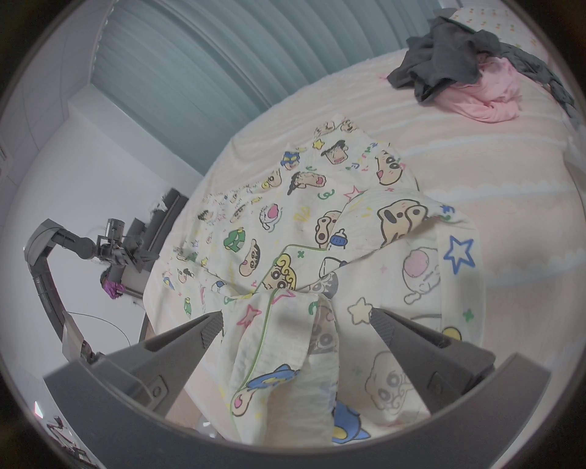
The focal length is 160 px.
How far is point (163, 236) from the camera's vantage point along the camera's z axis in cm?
174.4

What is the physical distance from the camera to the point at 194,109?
1255mm

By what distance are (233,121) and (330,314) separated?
1.946m

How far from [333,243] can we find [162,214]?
242.7 centimetres

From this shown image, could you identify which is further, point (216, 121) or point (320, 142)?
point (216, 121)

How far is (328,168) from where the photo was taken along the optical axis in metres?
0.209

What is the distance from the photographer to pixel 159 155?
5.471 ft

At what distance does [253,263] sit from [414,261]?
0.178 meters

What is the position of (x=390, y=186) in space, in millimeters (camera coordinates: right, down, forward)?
(96, -47, 137)

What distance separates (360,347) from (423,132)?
25.8cm

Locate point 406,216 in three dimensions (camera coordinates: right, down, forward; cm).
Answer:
(8.8, -1.3, 10.6)

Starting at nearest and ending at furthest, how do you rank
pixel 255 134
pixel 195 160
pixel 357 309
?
1. pixel 357 309
2. pixel 255 134
3. pixel 195 160

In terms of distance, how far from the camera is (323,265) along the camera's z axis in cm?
14.9

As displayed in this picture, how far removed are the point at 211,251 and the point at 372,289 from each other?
0.273 m

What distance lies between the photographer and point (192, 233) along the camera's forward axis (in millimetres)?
402

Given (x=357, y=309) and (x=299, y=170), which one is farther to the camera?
(x=299, y=170)

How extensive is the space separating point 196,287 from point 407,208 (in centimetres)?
30.7

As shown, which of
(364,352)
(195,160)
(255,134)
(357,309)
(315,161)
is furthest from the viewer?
(195,160)

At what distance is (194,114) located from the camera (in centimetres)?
132.3

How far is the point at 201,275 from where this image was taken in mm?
259

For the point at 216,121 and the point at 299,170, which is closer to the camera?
the point at 299,170

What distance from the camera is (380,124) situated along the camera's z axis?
0.206 m

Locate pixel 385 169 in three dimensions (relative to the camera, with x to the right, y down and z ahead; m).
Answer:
(0.101, -0.069, 0.148)
